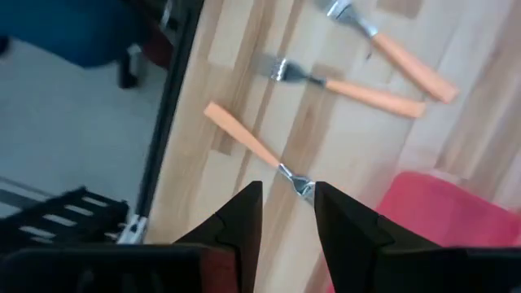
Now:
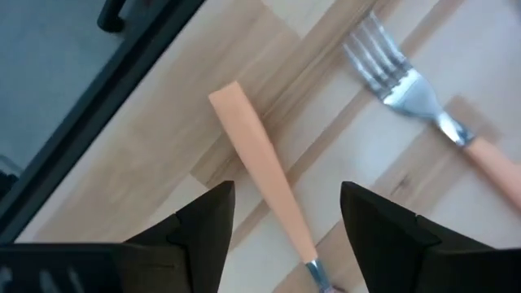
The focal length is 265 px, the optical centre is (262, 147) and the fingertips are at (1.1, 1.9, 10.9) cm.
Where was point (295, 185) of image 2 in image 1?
[258, 135]
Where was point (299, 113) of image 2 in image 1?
[246, 101]
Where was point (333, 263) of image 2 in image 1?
[293, 164]
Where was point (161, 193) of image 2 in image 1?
[202, 163]
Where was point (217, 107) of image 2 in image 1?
[209, 116]
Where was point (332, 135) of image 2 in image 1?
[265, 105]
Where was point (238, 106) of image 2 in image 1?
[216, 111]
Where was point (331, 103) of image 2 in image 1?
[258, 91]
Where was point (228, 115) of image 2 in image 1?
[214, 116]
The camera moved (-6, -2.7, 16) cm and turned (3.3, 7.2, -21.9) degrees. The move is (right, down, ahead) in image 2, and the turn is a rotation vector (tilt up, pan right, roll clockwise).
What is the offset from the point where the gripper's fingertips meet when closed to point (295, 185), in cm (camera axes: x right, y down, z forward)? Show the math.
Match in image 1: (258, 135)
Lens distortion: small
With the camera's turn undone = (258, 135) rotated by (-3.3, -7.2, 21.9) degrees = (227, 143)
Shift in x = 227 - 295 = -68 px
Pixels from centre = 227 - 262 = -35 px
Depth = (focal length * move right - pixels from centre * move ahead) / shift = (265 * (-6) - (-35) * 16) / (-68) = (-1590 - (-560)) / (-68) = -1030 / (-68) = 15.1 cm
Right of the camera = (x - centre x) * depth / focal length = (295 - 262) * 15.1 / 265 = 1.9 cm
Down from the camera = (y - centre y) * depth / focal length = (185 - 147) * 15.1 / 265 = 2.2 cm
From the fingertips = (right, down, depth) - fingertips = (1.9, 2.2, 15.1) - (1.1, 1.9, 10.9) = (0.8, 0.3, 4.2) cm
Would closing now pinch that exact spot? no
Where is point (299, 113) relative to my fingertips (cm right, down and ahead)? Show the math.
Match in image 1: (246, 101)
Lens distortion: small
With the camera's turn undone = (246, 101) rotated by (-3.3, -7.2, 21.9) degrees = (229, 107)
Shift in x = 229 - 299 = -70 px
Pixels from centre = 229 - 262 = -33 px
Depth = (focal length * move right - pixels from centre * move ahead) / shift = (265 * (-6) - (-33) * 16) / (-70) = (-1590 - (-528)) / (-70) = -1062 / (-70) = 15.2 cm
Right of the camera = (x - centre x) * depth / focal length = (299 - 262) * 15.2 / 265 = 2.1 cm
Down from the camera = (y - centre y) * depth / focal length = (113 - 147) * 15.2 / 265 = -2.0 cm
From the fingertips = (right, down, depth) - fingertips = (2.1, -2.0, 15.2) - (1.1, 1.9, 10.9) = (1.0, -3.9, 4.3) cm
Would closing now pinch that exact spot? no
